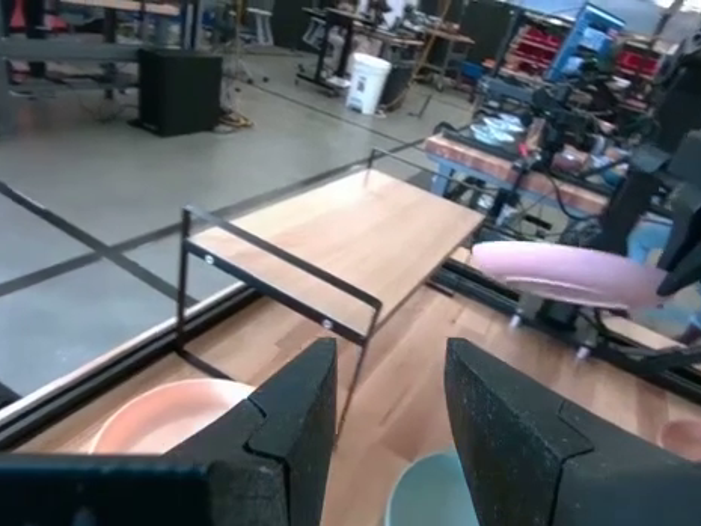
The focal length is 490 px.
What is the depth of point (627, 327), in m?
0.830
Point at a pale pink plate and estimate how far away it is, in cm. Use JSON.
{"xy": [588, 278], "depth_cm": 41.9}
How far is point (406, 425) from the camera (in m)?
0.526
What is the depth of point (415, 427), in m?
0.527
